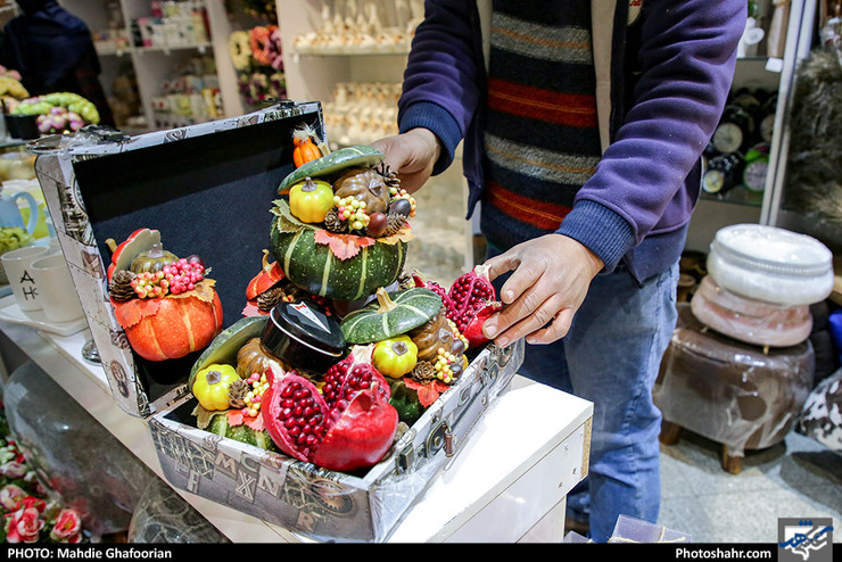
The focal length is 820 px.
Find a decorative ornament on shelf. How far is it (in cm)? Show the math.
Location: (344, 226)
Edge pixels: (321, 296), (370, 147)
Span in pixels = √((370 - 321)² + (296 - 147)²) = 157 px
Physical span ≈ 18.8 cm
Depth = focal length × physical span / span in pixels = 820 × 18.8 / 157 = 98.2 cm
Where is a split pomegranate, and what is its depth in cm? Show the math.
Location: (333, 415)
Edge pixels: (263, 420), (396, 411)
Span in pixels = √((396 - 263)² + (420 - 411)²) = 133 px
Physical span ≈ 13.8 cm
Depth = focal length × physical span / span in pixels = 820 × 13.8 / 133 = 85.1 cm
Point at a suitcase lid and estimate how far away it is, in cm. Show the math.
Location: (174, 204)
Edge pixels: (90, 327), (283, 101)
Span in pixels = √((283 - 90)² + (327 - 101)²) = 297 px
Physical span ≈ 38.1 cm
Depth = focal length × physical span / span in pixels = 820 × 38.1 / 297 = 105.2 cm
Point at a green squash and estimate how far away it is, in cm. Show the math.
Location: (229, 357)
Edge pixels: (230, 327), (238, 440)
Span in pixels = √((238 - 230)² + (440 - 327)²) = 113 px
Physical span ≈ 13.5 cm
Depth = focal length × physical span / span in pixels = 820 × 13.5 / 113 = 98.0 cm
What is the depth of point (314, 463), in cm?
84.6
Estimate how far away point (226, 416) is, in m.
0.92
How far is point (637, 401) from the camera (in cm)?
140.7
